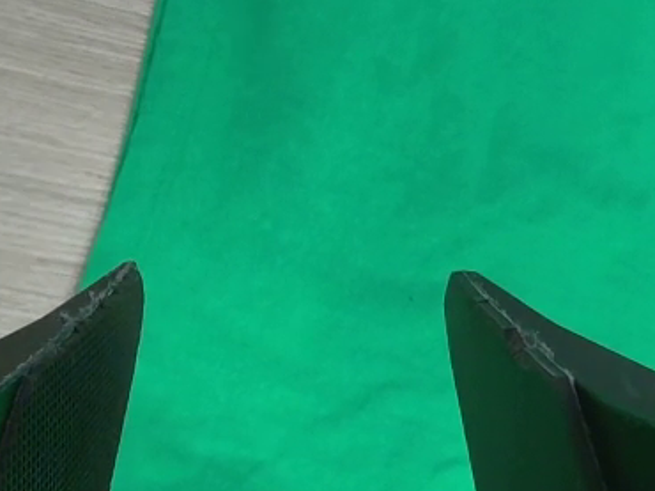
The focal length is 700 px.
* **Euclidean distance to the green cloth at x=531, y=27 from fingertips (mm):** 171
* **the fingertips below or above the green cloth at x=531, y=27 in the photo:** below
